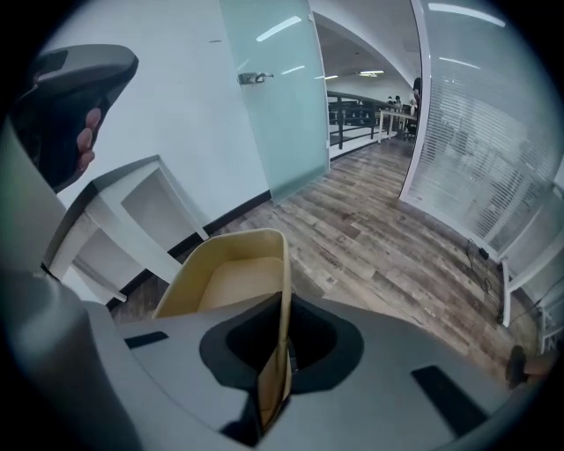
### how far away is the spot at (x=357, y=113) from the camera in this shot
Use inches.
88.7

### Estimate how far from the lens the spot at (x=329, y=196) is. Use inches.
51.6

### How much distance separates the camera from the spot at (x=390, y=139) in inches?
122.7

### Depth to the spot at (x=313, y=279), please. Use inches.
29.6

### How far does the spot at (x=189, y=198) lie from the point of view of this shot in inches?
37.0

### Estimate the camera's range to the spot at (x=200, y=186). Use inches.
37.7

